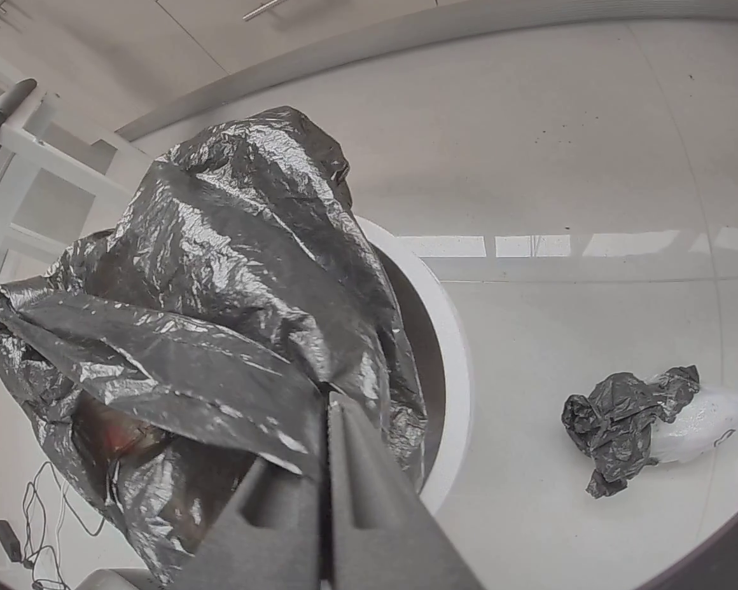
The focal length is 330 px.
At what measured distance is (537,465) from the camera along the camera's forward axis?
1.105ft

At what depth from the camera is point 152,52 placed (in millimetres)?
479

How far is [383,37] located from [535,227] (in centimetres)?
44.8

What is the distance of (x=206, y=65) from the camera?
53.1 cm

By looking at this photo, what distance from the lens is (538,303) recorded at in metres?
0.374

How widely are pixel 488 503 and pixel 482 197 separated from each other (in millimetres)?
370

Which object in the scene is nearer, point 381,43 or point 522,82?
point 522,82

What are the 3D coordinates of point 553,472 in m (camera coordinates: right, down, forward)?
(0.202, 0.196, 0.329)

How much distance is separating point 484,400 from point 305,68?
70.1 cm

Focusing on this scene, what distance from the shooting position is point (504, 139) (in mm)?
428

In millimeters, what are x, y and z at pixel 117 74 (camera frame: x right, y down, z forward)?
(-604, -516, 532)

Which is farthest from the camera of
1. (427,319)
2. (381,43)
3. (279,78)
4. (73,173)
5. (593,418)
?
(279,78)

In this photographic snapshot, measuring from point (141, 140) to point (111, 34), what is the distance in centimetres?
54.2

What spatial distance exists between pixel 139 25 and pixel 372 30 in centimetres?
47.4

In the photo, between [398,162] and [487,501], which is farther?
[398,162]

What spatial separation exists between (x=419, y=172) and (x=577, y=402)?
356 mm

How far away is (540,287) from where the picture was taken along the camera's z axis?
1.238 ft

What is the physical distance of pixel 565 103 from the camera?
1.312 ft

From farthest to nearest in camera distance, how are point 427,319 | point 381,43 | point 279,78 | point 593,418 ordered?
point 279,78
point 381,43
point 593,418
point 427,319

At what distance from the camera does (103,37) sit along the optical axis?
0.418 meters

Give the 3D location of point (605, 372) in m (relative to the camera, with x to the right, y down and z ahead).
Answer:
(0.259, 0.093, 0.331)

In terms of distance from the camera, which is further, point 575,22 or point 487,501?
point 575,22

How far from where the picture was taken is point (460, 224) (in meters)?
0.430
